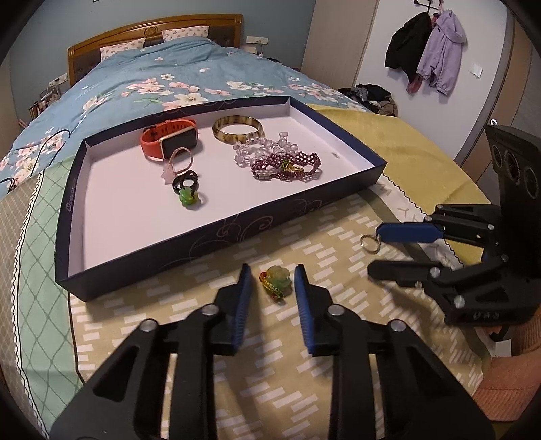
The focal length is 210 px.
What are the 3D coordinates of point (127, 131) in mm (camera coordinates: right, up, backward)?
(-172, 103, -187)

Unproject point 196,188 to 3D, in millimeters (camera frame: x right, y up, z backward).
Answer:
(-65, 26, -170)

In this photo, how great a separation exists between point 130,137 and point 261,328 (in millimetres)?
243

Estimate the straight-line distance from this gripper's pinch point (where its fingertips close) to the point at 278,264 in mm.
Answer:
10

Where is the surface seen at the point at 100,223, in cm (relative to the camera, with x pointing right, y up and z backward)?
(-14.3, -0.4, -12.9)

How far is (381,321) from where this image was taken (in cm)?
11.9

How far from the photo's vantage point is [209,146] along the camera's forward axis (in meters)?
0.212

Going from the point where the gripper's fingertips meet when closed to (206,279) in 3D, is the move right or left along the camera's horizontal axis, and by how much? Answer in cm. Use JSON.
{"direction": "left", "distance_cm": 4.1}

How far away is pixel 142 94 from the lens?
410mm

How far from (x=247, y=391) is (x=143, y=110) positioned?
1.715 ft

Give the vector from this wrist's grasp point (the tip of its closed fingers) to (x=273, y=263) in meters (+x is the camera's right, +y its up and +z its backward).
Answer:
(0.001, 0.005, -0.008)

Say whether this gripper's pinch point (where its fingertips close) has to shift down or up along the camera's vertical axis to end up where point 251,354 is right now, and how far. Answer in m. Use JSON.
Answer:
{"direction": "down", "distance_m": 0.041}

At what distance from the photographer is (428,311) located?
125 millimetres

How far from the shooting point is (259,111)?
0.272 m

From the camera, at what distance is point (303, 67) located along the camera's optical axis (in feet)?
6.925

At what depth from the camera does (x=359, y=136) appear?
11.72 inches

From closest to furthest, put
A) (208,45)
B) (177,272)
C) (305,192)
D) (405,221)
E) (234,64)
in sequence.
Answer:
1. (177,272)
2. (305,192)
3. (405,221)
4. (234,64)
5. (208,45)

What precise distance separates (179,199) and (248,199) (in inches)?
2.27

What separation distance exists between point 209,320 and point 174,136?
0.174 m

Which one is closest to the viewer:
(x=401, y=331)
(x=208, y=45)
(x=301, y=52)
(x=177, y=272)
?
(x=401, y=331)

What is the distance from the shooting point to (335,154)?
24.4 centimetres

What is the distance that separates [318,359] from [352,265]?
7.4 centimetres

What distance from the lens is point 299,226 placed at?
162mm

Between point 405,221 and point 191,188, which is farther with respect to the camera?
point 405,221

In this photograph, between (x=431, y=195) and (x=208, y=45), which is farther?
(x=208, y=45)

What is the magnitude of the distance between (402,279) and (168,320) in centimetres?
14.8

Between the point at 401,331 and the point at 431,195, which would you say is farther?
the point at 431,195
